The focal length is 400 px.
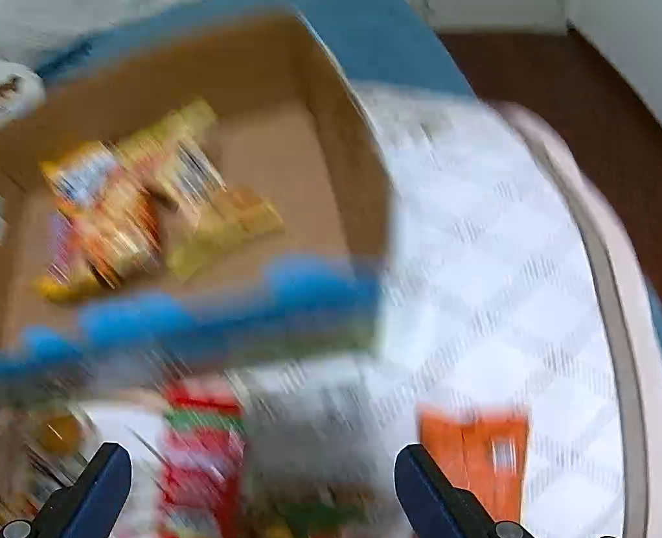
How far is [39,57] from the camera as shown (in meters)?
1.169

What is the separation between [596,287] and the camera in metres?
0.248

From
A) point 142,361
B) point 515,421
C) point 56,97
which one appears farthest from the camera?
point 56,97

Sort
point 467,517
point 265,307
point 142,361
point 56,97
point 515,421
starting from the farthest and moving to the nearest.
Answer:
point 56,97 → point 515,421 → point 142,361 → point 265,307 → point 467,517

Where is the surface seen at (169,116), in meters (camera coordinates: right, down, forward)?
(-0.140, -0.146, 0.329)

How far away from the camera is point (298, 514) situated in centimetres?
21.6

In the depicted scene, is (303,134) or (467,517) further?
(303,134)

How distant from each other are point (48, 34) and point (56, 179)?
147.1 centimetres

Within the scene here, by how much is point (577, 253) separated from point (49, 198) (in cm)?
48.0

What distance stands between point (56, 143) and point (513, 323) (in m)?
0.416

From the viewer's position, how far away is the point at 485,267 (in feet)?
0.866

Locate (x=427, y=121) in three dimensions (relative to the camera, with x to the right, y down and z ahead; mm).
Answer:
(90, -134, 337)

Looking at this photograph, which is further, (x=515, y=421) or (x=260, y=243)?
(x=260, y=243)

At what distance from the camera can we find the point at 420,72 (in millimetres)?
833

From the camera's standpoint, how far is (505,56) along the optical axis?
152.0 centimetres

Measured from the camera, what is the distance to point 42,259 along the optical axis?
304 mm

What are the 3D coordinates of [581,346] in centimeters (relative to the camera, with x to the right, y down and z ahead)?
(17.6, 4.3, 23.5)

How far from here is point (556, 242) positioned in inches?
10.44

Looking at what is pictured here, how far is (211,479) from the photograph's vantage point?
0.224 m

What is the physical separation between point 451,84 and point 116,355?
87.9cm

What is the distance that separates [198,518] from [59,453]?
0.130 meters

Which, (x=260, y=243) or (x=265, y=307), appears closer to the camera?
(x=265, y=307)

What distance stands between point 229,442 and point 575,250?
11.10 inches
